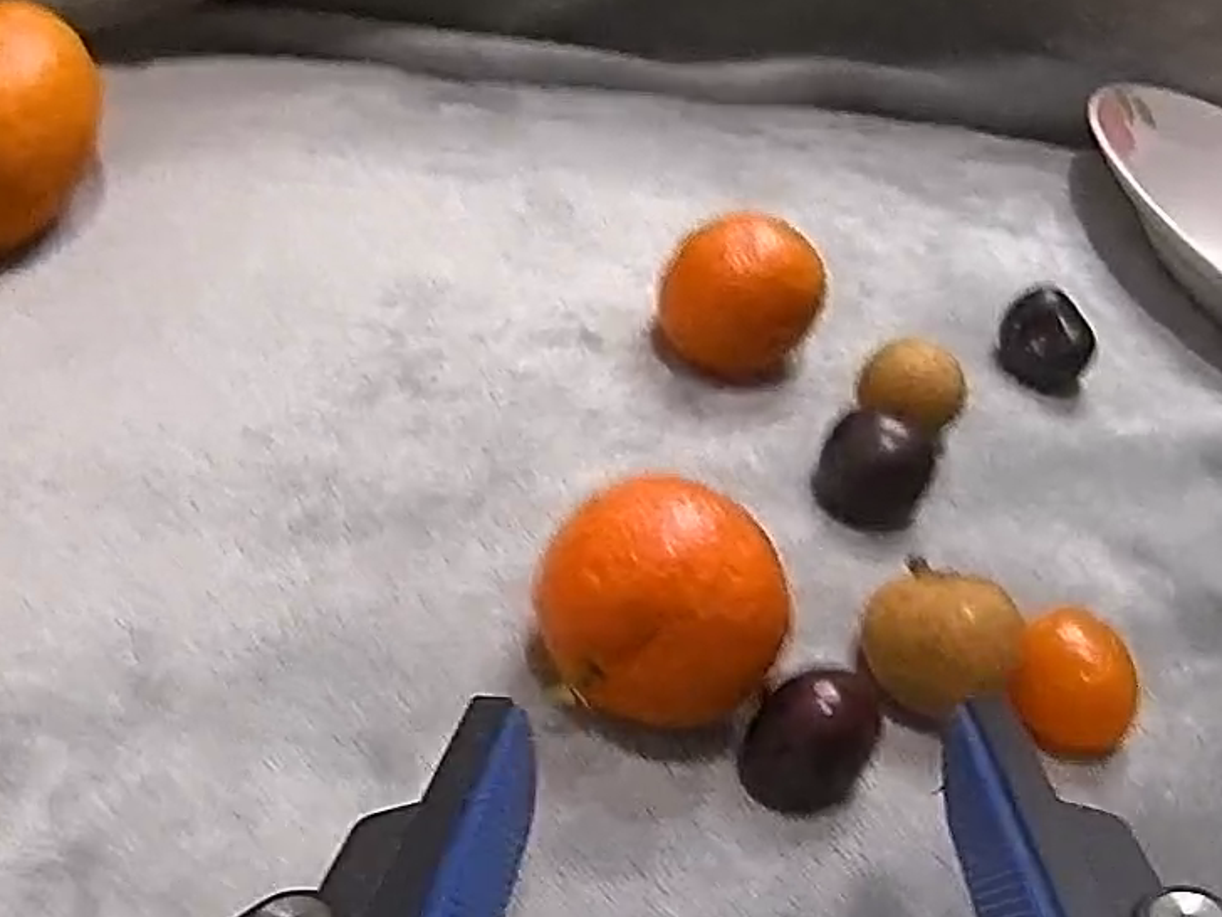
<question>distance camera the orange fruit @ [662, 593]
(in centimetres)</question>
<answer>14.5</answer>
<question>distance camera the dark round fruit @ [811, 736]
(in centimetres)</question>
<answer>15.5</answer>
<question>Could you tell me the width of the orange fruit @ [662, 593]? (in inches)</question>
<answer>1.5</answer>
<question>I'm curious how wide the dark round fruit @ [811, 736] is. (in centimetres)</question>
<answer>1.9</answer>
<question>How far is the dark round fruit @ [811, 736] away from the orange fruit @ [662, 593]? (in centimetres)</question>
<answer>3.4</answer>
